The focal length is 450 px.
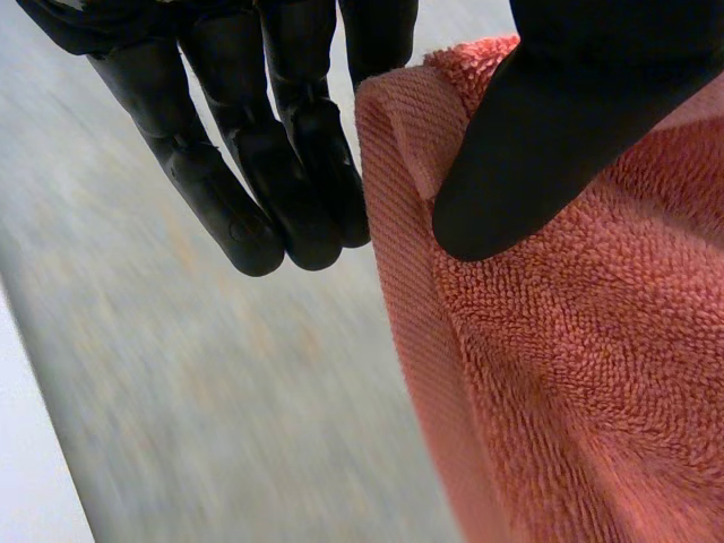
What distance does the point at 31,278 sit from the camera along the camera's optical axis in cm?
56.6

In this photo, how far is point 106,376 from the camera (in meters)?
0.55

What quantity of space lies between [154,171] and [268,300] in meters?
0.24

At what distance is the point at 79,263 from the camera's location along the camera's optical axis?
574 millimetres

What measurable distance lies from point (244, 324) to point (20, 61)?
49.1cm

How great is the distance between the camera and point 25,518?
1.566 ft

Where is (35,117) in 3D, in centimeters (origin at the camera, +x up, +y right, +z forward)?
(21.8, -45.2, 60.7)

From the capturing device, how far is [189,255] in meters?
0.58

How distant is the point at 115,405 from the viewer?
0.54 m

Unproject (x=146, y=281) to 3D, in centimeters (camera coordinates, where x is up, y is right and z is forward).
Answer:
(-0.8, -28.0, 57.2)

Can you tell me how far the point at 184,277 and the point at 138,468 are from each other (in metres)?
0.24

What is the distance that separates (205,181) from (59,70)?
68.1cm

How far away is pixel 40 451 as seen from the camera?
0.51m

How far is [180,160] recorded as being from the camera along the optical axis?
0.393 feet
